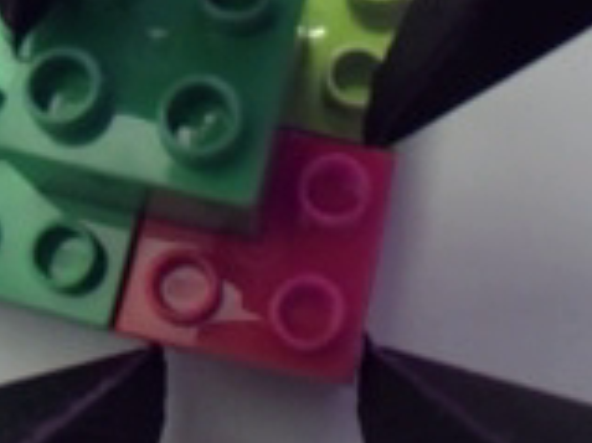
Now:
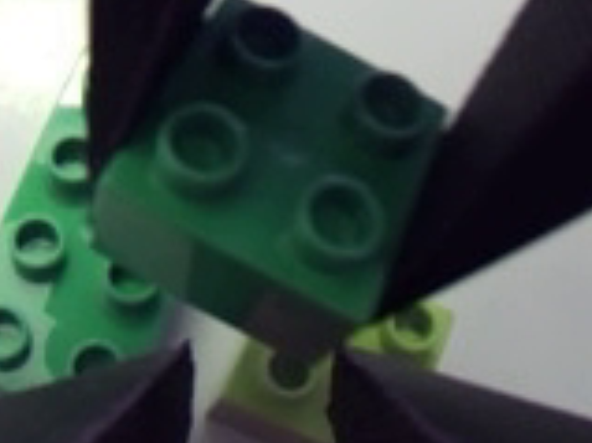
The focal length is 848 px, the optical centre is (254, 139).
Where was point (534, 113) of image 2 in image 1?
on the gripper
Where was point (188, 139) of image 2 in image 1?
moved
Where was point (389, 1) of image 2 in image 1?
out of view
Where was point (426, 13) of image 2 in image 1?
out of view
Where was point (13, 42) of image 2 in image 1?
out of view
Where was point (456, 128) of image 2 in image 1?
moved
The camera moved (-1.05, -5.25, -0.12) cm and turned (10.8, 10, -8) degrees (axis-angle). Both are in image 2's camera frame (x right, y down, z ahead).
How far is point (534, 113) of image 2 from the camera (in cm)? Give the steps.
Same point in image 1: it moves with the camera, so can't triangulate
Depth by eye ≈ 7.1 cm
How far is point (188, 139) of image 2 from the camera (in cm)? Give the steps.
Same point in image 1: it moved, so can't triangulate
Depth by eye ≈ 8.8 cm
